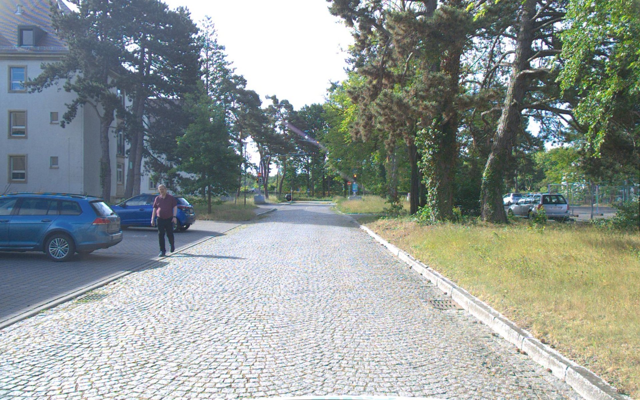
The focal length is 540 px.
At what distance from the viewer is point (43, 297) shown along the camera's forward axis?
8.23m

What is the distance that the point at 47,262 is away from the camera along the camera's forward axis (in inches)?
482

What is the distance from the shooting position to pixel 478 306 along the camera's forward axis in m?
7.44

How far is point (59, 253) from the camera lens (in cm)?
1212

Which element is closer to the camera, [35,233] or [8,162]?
[35,233]

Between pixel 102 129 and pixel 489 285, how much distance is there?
45590 mm

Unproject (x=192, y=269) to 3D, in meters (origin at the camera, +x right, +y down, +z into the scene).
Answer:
(-2.74, 1.42, 11.12)

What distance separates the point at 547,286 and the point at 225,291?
4770 mm

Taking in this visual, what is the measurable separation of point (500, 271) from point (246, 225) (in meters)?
19.5

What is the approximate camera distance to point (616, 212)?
62.7 feet

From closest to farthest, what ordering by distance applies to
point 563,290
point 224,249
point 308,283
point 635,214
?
point 563,290 → point 308,283 → point 224,249 → point 635,214

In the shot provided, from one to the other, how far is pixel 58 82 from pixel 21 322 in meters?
42.2

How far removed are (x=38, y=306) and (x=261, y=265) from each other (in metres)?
4.67

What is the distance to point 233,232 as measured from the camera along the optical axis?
22.4 meters

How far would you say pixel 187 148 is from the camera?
134 ft

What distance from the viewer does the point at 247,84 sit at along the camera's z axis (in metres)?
78.8

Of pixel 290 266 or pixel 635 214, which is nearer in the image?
pixel 290 266

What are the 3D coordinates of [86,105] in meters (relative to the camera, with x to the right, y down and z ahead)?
(-19.61, -7.15, 44.19)

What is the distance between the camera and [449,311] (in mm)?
7547

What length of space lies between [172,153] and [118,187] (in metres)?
14.0

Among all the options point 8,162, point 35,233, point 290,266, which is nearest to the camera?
point 290,266

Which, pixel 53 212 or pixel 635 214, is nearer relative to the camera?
pixel 53 212

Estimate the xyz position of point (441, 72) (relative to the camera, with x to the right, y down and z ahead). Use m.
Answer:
(3.65, -3.72, 16.96)
